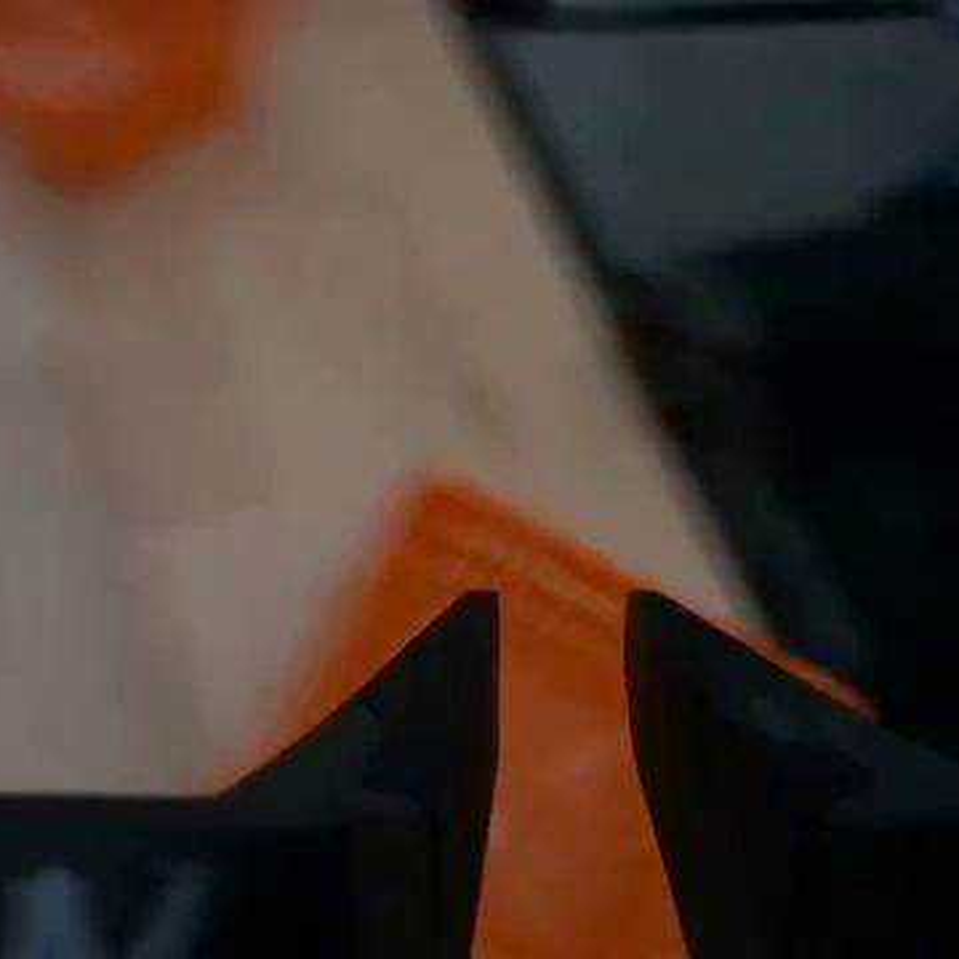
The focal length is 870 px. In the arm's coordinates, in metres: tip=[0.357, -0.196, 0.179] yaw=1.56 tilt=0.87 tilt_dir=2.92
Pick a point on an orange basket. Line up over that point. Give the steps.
Orange basket: at (576, 901)
Going straight down, the gripper lands at: (392, 828)
Error right in the image ≈ 0.060 m
Error up in the image ≈ -0.020 m
Image right, in the arm's axes = (cos(yaw), sin(yaw)) = (cos(1.56), sin(1.56)) = (0.011, 1.000)
Image up, in the arm's axes = (-sin(yaw), cos(yaw)) = (-1.000, 0.011)
Move = error right × image right + error up × image up = 0.060 × (0.011, 1.000) + (-0.020) × (-1.000, 0.011) = (0.021, 0.060) m
Target = tip + move = (0.357, -0.196) + (0.021, 0.060) = (0.378, -0.136) m
Length of the move = √(0.021² + 0.060²) = 0.064 m
Lined up to begin with (within 0.02 m)? 0.064 ≥ 0.02, so no
